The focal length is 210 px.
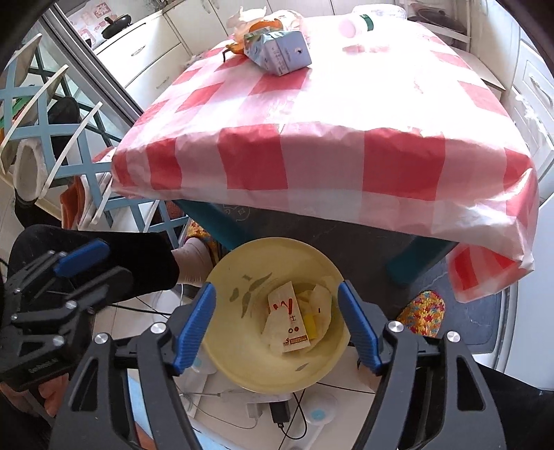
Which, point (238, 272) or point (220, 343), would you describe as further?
point (238, 272)

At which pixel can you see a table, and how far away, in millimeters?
(346, 215), 154 millimeters

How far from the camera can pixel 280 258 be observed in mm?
345

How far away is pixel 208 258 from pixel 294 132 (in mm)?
481

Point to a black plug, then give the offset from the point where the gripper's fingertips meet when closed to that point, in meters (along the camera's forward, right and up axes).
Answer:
[280,412], offset (0.233, 0.008, -0.382)

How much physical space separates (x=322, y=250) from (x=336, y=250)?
34 millimetres

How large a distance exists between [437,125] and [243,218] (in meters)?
0.591

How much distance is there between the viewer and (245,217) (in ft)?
2.128

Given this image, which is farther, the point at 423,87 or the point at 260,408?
the point at 260,408

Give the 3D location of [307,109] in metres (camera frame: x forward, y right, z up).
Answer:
(0.139, 0.023, 0.091)

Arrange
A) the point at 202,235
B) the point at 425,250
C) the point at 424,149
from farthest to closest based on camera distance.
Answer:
the point at 202,235 > the point at 425,250 > the point at 424,149

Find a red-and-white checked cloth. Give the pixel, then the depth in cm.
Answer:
(325, 114), 13.1 cm

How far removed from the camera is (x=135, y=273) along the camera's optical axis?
0.330 meters

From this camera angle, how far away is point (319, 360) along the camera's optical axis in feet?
1.020

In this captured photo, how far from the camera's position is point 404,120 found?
4.28 inches

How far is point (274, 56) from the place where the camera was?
162 mm

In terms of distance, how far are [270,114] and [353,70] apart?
0.345 feet

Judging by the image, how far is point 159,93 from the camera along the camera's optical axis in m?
1.067

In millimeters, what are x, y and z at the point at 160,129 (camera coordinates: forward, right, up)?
(204, -138, 121)

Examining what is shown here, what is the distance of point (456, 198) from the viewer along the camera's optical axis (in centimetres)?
10.2

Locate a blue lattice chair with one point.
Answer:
[45, 114]
